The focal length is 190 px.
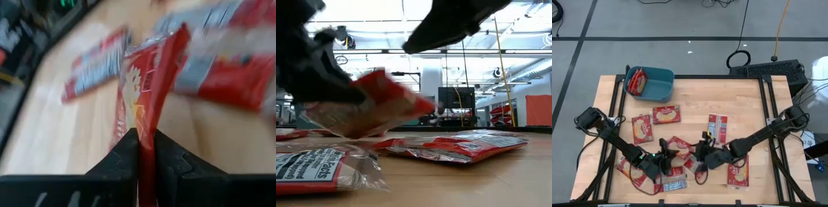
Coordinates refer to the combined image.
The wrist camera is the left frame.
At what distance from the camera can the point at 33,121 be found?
42.4 cm

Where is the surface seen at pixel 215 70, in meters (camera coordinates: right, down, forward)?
(0.066, -0.028, 0.162)

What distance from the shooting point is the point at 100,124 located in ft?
0.82

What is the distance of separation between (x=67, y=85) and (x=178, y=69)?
0.25 metres

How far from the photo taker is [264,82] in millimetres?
136

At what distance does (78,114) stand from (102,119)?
71mm

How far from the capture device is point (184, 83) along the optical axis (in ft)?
0.59

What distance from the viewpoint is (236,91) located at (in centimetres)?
14.6

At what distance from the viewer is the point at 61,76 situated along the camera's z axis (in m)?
0.45

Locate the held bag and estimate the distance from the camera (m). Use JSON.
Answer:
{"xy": [150, 98], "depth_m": 0.097}

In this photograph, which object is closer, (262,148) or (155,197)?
(155,197)

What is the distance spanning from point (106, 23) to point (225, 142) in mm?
372

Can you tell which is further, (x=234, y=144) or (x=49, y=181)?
(x=234, y=144)

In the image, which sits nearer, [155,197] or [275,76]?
[155,197]

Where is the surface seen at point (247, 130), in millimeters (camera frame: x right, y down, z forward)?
(78, 19, 136)

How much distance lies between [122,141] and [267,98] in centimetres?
11.0

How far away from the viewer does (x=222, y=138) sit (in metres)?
0.14

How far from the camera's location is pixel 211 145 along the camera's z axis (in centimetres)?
14.7
